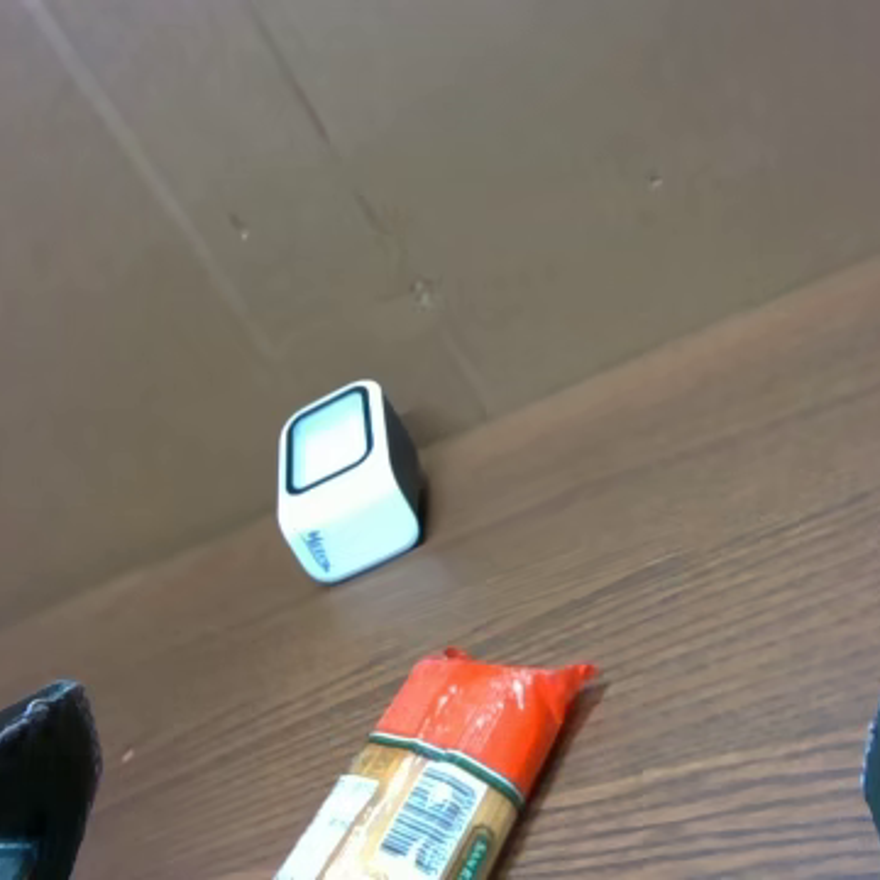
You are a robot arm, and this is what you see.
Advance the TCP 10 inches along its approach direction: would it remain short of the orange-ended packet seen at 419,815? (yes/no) No.
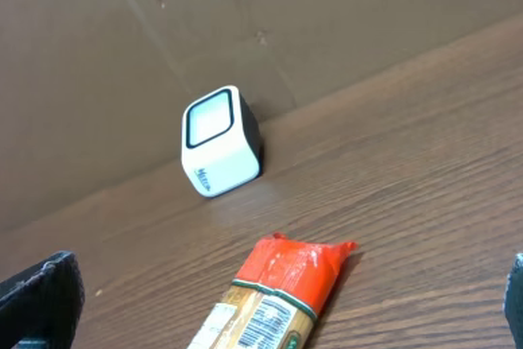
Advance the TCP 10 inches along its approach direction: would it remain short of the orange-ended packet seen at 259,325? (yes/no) No.
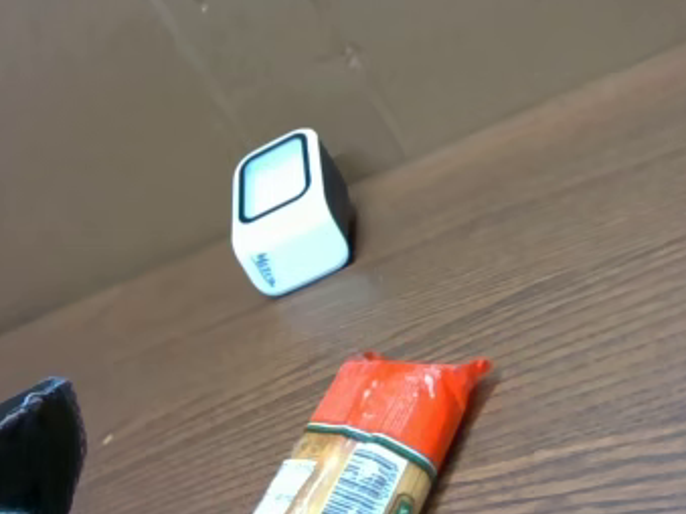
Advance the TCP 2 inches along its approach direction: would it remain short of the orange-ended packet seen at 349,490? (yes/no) Yes.
